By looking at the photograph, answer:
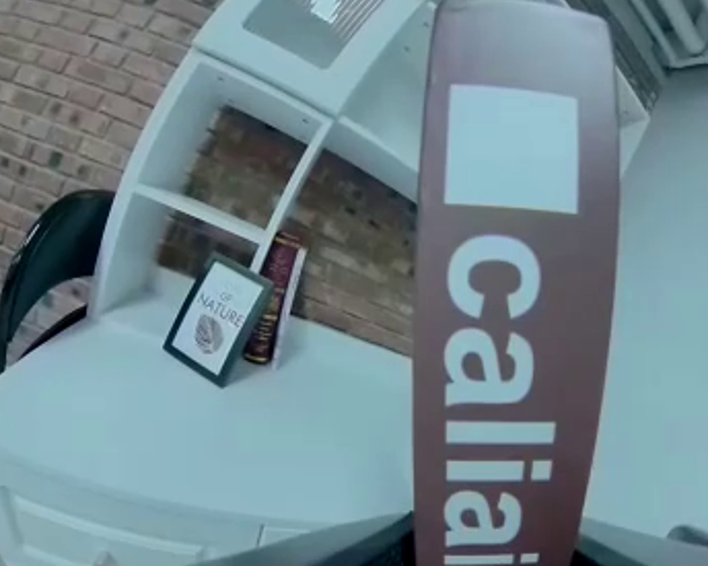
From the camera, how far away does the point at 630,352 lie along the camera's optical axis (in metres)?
0.709

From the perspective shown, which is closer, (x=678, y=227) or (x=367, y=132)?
(x=367, y=132)

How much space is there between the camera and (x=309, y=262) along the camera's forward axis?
952 mm

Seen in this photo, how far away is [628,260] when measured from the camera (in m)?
0.856

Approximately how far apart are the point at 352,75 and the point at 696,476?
122.6cm

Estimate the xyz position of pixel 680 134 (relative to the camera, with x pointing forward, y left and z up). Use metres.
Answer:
(0.826, -1.252, 0.742)

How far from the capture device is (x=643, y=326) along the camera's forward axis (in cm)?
70.6

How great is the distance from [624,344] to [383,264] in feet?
2.761

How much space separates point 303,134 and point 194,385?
0.567 metres

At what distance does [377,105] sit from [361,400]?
756mm

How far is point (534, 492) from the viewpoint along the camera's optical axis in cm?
5.1

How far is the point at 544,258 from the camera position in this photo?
0.178ft

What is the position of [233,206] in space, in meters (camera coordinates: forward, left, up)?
(0.896, 0.327, 0.208)

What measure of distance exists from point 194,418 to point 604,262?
53.5cm

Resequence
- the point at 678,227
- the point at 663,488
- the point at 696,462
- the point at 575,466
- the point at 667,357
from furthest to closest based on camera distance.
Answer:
the point at 678,227 → the point at 667,357 → the point at 663,488 → the point at 696,462 → the point at 575,466

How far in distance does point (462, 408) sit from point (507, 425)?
11 millimetres

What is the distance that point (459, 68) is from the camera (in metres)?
0.060

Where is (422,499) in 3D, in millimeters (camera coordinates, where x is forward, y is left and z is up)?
(60, -13, -50)

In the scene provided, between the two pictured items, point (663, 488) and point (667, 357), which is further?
point (667, 357)

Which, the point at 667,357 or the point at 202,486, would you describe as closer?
the point at 202,486

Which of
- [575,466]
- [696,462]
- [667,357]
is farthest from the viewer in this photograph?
[667,357]

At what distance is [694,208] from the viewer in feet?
2.208

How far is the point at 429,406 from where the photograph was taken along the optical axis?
0.060 m
